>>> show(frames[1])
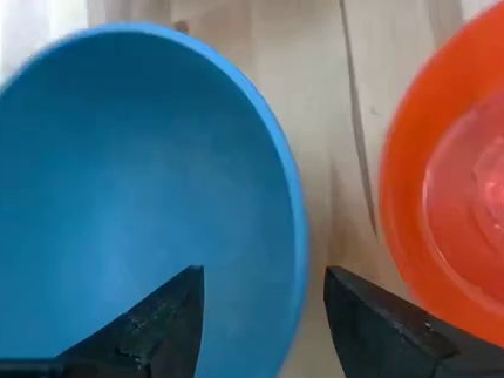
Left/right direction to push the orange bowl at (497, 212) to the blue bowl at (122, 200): left.
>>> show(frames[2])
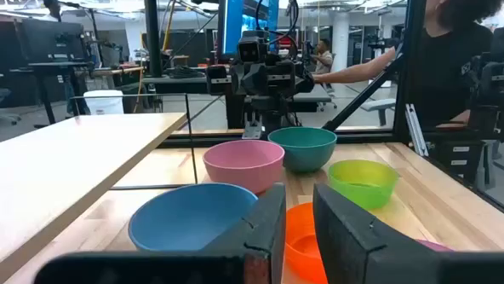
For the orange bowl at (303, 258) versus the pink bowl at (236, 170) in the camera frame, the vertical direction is down.
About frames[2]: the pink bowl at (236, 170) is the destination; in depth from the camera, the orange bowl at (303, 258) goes farther
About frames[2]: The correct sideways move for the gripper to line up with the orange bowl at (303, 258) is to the right.
